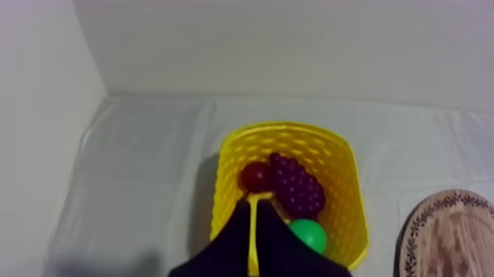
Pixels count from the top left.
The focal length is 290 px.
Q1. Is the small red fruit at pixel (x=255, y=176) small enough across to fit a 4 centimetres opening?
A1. no

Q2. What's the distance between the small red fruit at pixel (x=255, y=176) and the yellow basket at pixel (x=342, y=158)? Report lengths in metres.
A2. 0.142

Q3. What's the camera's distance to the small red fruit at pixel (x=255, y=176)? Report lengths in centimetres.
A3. 46.0

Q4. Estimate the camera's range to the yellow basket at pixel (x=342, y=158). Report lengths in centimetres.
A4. 41.0

